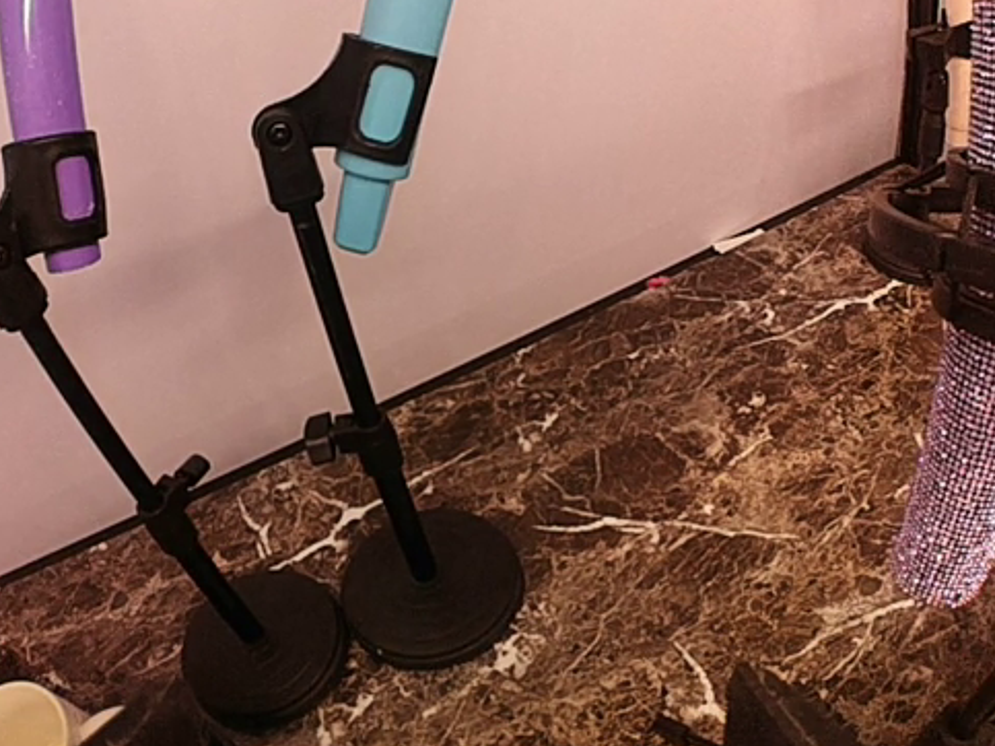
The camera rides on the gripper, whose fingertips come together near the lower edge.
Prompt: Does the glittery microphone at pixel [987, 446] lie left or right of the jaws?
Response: right

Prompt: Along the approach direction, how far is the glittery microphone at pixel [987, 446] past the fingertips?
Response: 3 inches

